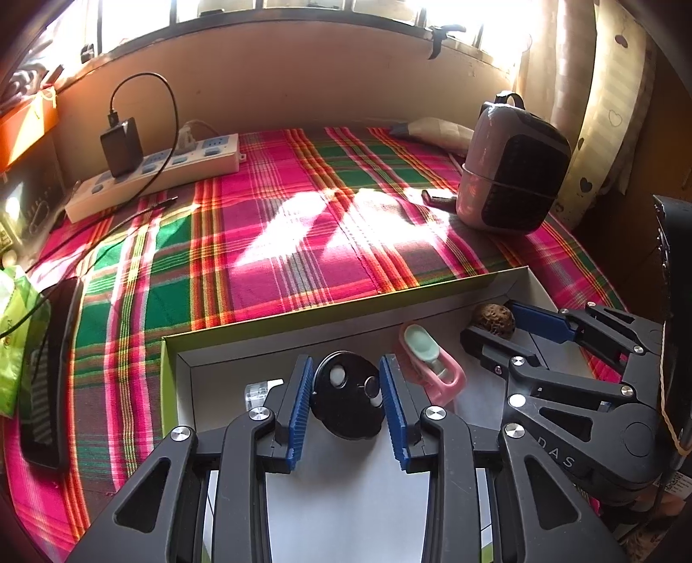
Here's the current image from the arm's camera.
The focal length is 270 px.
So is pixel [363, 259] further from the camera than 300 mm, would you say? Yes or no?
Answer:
no
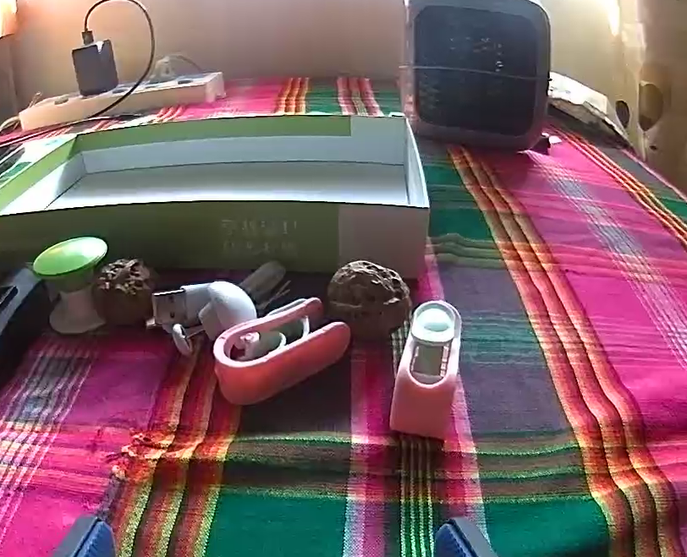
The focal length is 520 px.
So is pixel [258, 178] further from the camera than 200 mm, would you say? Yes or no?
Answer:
yes
